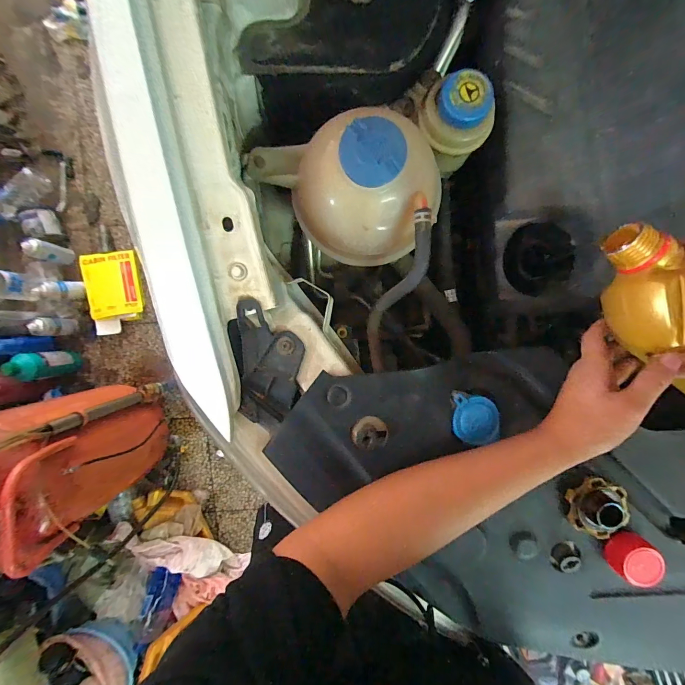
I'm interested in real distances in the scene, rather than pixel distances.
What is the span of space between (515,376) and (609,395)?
0.09 metres

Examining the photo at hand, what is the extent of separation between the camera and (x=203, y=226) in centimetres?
32.4

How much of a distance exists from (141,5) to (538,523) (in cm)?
62.9

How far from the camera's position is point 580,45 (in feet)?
1.30

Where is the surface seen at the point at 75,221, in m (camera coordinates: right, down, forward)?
(-1.049, -0.475, 1.339)

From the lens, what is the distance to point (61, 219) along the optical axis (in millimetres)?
1308

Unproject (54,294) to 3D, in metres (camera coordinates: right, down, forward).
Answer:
(-1.038, -0.173, 1.228)

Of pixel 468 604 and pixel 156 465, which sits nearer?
pixel 468 604

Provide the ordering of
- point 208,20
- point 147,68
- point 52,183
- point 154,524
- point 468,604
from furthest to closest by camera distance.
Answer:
point 52,183 → point 154,524 → point 468,604 → point 208,20 → point 147,68

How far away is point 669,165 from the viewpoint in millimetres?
392

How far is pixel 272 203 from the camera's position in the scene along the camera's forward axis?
521mm

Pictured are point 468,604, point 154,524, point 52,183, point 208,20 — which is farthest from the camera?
point 52,183

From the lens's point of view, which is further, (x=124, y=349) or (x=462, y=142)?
(x=124, y=349)

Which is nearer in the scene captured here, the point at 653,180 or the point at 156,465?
the point at 653,180

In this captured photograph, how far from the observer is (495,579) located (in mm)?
385

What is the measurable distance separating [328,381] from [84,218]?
1527 millimetres

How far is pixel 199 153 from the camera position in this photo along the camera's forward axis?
0.31m

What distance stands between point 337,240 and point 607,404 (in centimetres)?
30.2

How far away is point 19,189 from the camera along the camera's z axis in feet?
4.13

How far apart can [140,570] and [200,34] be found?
1.54 m

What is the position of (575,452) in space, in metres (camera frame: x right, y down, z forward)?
(0.211, 0.100, 0.309)

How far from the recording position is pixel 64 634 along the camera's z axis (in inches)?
43.65

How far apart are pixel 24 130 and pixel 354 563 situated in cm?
183.7
